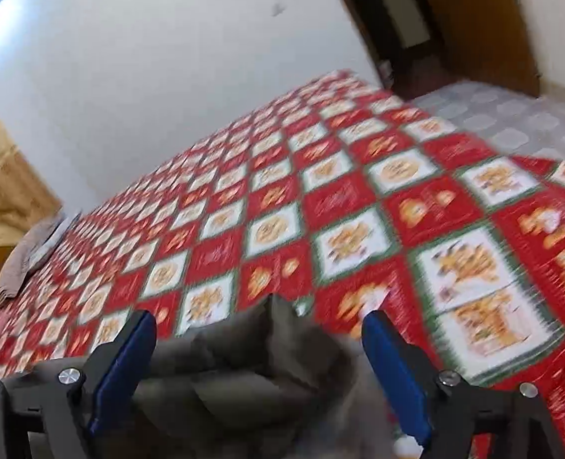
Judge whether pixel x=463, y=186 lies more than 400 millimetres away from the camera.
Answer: no
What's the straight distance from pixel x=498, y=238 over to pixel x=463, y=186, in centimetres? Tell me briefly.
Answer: From pixel x=498, y=238 to pixel x=463, y=186 it is 9.1 centimetres.
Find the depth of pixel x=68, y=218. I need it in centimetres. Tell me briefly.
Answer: Pixel x=68, y=218 has a depth from the camera of 140.5 centimetres.
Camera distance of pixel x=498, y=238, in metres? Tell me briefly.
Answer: The range from the camera to pixel x=498, y=238 is 0.228 metres.
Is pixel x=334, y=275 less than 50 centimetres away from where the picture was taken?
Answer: yes
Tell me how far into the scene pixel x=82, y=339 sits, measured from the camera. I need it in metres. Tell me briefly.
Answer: The distance from the camera to pixel x=82, y=339 is 0.431 metres.
